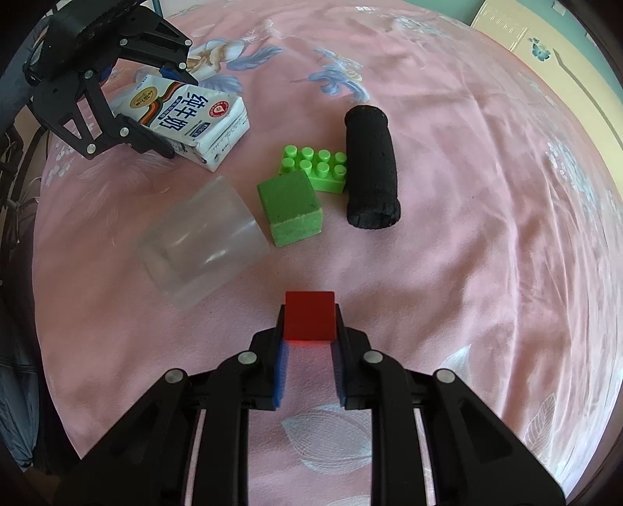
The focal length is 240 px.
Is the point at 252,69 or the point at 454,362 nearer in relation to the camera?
the point at 454,362

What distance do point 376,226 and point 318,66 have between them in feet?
0.606

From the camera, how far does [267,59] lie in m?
0.201

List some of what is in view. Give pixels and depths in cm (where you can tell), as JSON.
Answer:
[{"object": "clear plastic cup", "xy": [203, 241]}, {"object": "green studded brick", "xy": [317, 167], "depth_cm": 14.1}, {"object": "red cube", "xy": [309, 320], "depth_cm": 9.0}, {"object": "black cloth roll", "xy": [370, 167], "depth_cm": 13.1}, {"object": "pink cloth", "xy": [467, 253], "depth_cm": 14.5}, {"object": "green cube", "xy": [290, 208], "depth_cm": 12.2}]

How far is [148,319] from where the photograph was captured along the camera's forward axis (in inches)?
4.60

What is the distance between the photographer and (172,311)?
0.121 m

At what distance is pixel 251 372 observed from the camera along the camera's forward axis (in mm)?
72

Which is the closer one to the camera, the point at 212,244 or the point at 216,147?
the point at 212,244

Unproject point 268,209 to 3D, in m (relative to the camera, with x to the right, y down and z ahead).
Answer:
(-0.021, -0.024, 0.122)

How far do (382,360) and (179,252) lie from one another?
96mm

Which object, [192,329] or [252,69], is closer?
[192,329]

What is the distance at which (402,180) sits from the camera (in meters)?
0.161

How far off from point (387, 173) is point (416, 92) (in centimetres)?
17.5

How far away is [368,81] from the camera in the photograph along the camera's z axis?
0.199 metres

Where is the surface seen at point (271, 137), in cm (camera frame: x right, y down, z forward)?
(-2.8, -9.1, 16.8)

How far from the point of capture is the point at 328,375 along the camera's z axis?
11.6 centimetres

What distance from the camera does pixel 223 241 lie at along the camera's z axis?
101 millimetres

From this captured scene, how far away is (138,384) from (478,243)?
10.01 inches
